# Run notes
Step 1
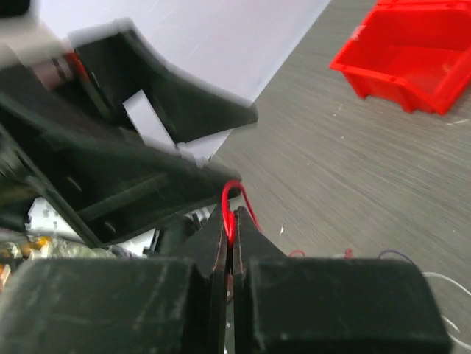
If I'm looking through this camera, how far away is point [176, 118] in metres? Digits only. 0.225
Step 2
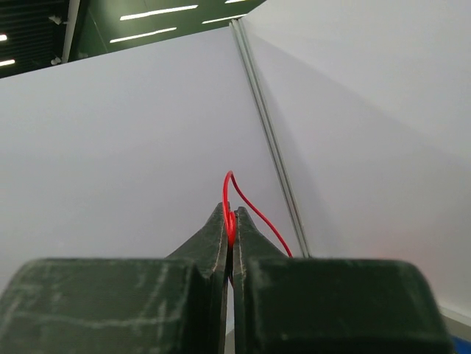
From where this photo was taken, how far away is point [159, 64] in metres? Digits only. 0.872
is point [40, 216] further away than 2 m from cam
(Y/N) N.
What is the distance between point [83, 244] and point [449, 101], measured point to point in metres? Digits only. 0.928
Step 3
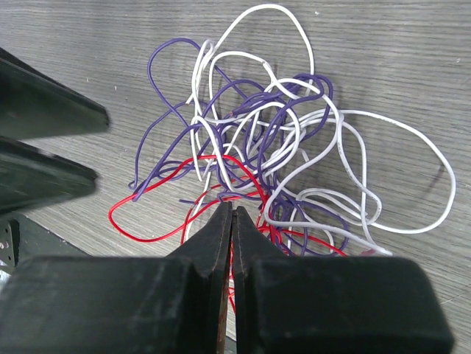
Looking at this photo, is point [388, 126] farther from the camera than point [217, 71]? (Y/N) N.
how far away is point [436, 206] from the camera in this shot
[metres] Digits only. 0.142
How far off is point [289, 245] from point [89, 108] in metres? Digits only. 0.144
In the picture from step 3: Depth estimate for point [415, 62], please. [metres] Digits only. 0.134
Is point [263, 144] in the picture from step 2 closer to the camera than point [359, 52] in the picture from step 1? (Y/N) N.
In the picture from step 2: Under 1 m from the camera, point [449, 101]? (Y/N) Y.
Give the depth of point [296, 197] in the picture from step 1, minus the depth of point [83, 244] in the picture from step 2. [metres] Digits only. -0.270
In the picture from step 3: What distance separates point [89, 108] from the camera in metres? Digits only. 0.163
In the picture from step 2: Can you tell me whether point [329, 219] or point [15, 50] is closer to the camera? point [329, 219]
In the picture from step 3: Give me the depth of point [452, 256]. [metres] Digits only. 0.144
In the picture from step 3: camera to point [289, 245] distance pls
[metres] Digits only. 0.182
